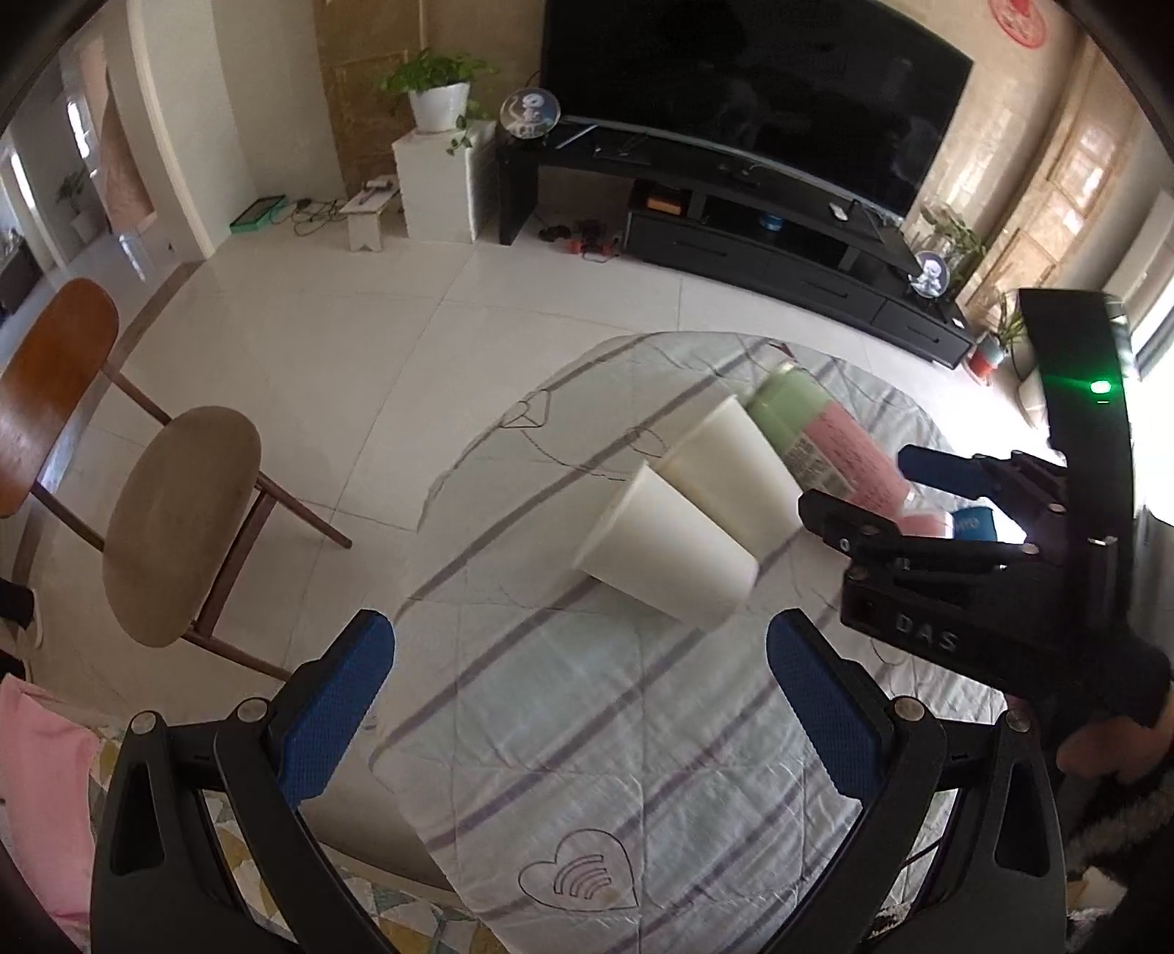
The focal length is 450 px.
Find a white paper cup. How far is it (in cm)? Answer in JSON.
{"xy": [654, 548], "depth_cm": 22.0}
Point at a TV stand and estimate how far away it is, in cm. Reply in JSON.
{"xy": [850, 269], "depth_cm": 131.1}
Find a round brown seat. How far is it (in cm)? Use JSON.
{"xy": [189, 459], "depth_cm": 58.3}
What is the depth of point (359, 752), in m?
0.739
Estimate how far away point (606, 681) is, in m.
0.242
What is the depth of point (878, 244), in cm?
119.7
